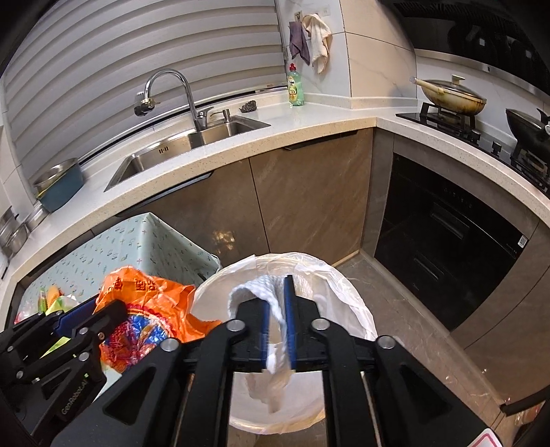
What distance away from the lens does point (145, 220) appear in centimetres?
43.9

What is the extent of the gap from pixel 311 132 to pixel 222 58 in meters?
0.722

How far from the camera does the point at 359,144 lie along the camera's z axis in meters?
0.703

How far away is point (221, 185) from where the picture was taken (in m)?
0.566

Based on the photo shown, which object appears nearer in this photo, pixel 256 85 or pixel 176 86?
pixel 176 86

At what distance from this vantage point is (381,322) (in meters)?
0.851

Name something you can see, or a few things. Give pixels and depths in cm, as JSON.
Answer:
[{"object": "white-lined trash bin", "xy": [347, 292], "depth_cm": 25.6}, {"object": "white paper towel", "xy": [246, 291], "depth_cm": 10.5}]

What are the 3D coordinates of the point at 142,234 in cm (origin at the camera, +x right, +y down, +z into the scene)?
(-28.6, 0.8, 39.4)

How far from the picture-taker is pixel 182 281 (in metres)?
0.455

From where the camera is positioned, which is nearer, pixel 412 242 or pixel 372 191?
pixel 412 242

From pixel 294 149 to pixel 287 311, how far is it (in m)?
0.581

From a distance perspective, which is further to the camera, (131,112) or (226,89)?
(226,89)

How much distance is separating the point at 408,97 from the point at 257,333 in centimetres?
131.0

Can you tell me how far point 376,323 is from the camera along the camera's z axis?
0.856m

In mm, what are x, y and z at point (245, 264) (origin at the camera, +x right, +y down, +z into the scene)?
(-47, 51, 320)

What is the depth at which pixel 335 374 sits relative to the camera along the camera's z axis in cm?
5.3

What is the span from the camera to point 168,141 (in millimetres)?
826

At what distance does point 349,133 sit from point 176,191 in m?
0.581
